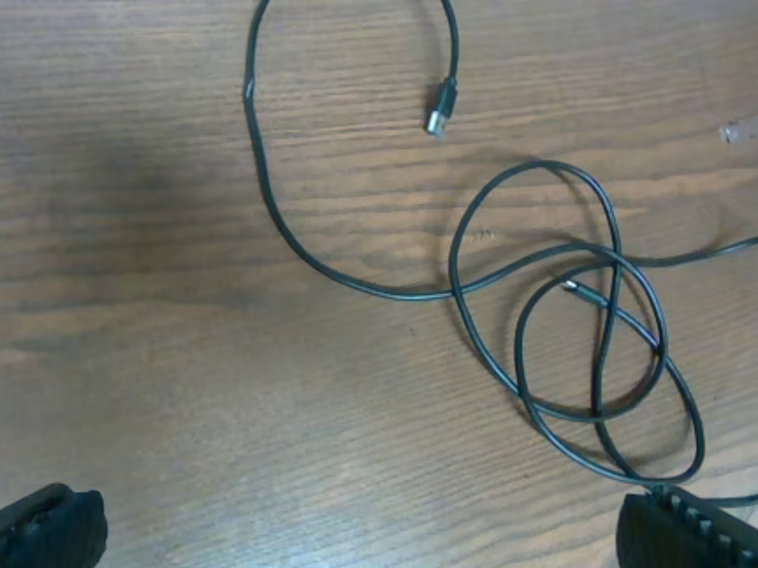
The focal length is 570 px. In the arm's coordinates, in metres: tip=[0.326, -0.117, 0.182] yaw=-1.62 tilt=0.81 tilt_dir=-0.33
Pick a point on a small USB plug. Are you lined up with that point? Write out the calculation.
Small USB plug: pixel (445, 94)
Spot straight below the gripper: (249, 508)
Offset right in the image ≈ 0.099 m
Offset up in the image ≈ 0.243 m
Image right, in the arm's axes = (cos(yaw), sin(yaw)) = (cos(-1.62), sin(-1.62)) = (-0.049, -0.999)
Image up, in the arm's axes = (-sin(yaw), cos(yaw)) = (0.999, -0.049)
Move = offset right · image right + offset up · image up = 0.099 · (-0.049, -0.999) + 0.243 · (0.999, -0.049) = (0.238, -0.111) m
New position = tip + move = (0.326, -0.117) + (0.238, -0.111) = (0.564, -0.228) m
Length of the move = √(0.238² + (-0.111)²) = 0.263 m
Lined up (within 0.02 m)? 0.263 ≥ 0.02, so no
